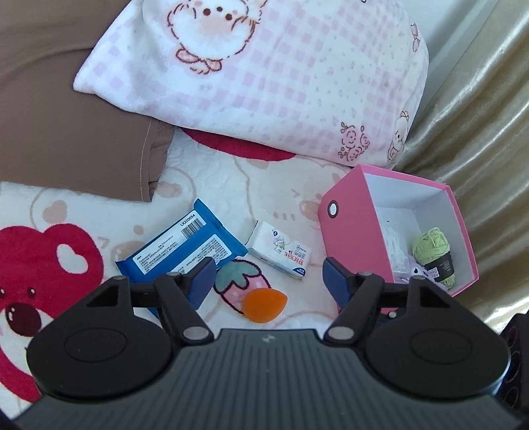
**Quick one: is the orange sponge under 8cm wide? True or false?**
True

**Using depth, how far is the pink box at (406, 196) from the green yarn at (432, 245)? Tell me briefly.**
approx 10.8cm

